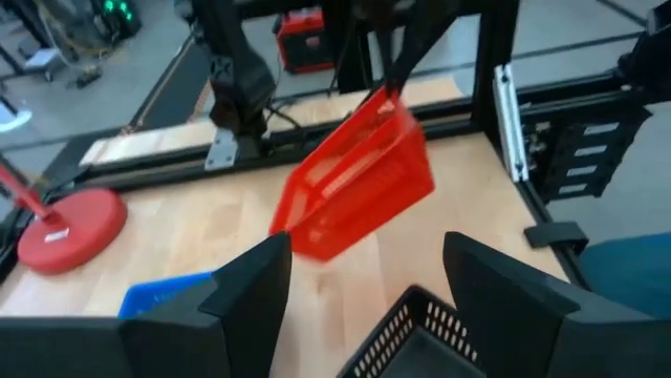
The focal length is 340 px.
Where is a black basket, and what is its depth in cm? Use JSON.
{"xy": [415, 345], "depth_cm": 31.9}
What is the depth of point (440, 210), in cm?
42.5
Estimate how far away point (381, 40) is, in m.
0.255
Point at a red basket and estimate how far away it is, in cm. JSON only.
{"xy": [362, 177], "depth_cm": 24.8}
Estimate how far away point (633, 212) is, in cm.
129.1
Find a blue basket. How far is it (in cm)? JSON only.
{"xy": [152, 293], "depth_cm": 35.1}
